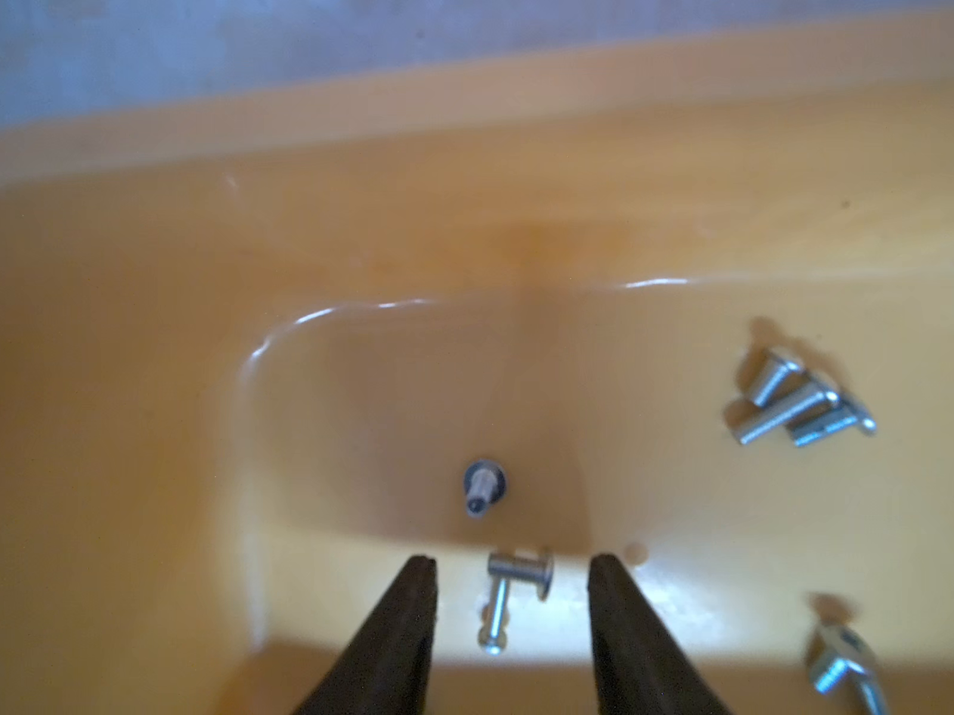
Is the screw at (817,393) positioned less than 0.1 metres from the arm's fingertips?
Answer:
Yes
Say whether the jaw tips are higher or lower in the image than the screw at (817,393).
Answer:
Lower
